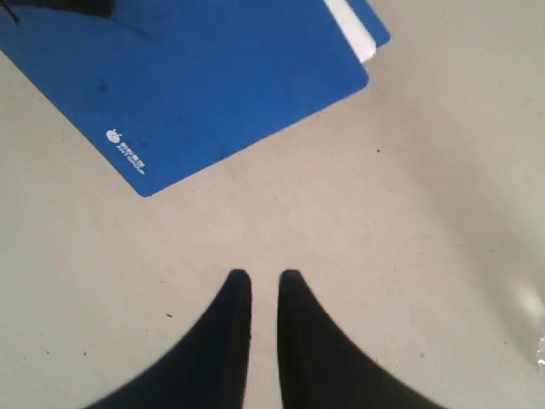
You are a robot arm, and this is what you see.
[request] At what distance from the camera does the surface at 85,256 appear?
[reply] Roughly 35.3cm from the viewpoint.
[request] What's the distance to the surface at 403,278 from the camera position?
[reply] 35.8cm, roughly.
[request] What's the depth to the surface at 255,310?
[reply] Close to 35.4cm.
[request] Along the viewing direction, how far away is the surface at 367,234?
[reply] 35.8cm from the camera.
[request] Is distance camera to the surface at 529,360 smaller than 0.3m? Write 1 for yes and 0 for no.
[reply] 0
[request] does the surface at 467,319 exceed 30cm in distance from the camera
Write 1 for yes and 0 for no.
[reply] 1
